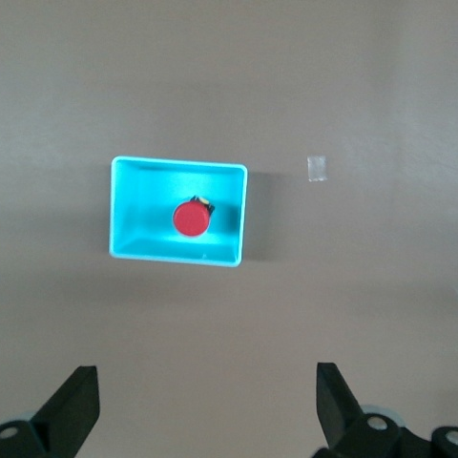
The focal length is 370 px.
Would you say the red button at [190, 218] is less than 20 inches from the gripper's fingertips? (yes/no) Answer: Yes.
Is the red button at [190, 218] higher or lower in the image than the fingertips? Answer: Higher.
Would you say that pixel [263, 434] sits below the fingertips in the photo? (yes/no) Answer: Yes.
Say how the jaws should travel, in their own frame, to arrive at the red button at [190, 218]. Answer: Left: 1.4 inches, up: 2.3 inches, forward: 9.0 inches.
